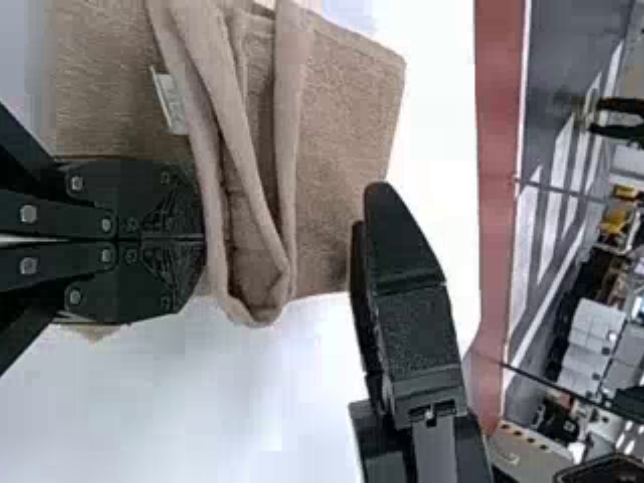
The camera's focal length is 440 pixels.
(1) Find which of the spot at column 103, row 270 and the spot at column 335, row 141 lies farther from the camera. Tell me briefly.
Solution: The spot at column 335, row 141 is deeper.
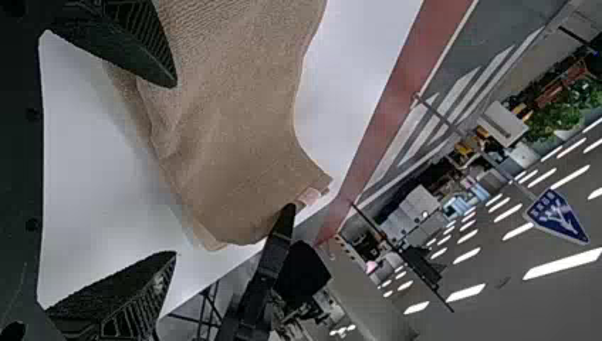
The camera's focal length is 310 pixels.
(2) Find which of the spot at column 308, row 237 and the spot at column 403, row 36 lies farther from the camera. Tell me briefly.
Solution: The spot at column 308, row 237 is deeper.
